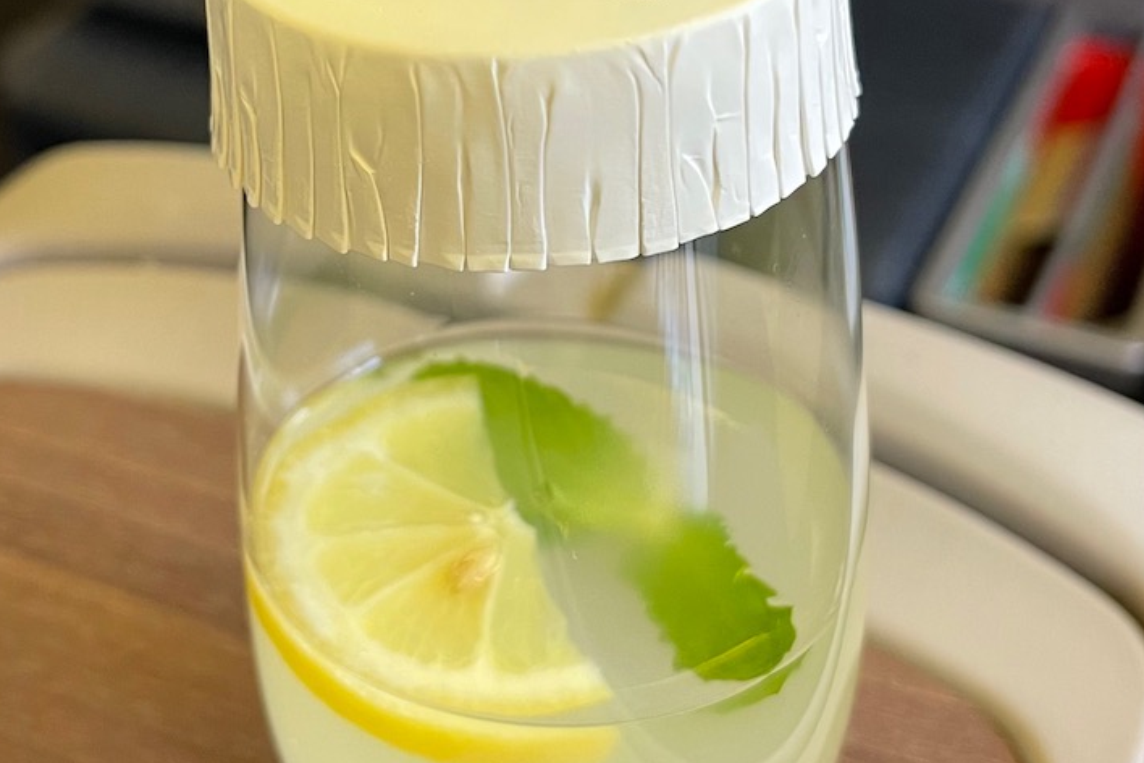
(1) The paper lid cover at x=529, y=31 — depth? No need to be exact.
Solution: 232 mm
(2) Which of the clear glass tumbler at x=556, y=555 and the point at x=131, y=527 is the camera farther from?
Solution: the point at x=131, y=527
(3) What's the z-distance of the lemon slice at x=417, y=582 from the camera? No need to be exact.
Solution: 272 mm
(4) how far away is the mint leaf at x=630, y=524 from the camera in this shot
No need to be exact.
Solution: 269 mm
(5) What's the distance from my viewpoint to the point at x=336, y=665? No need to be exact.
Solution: 269 mm
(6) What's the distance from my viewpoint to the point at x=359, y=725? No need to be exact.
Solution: 268 mm
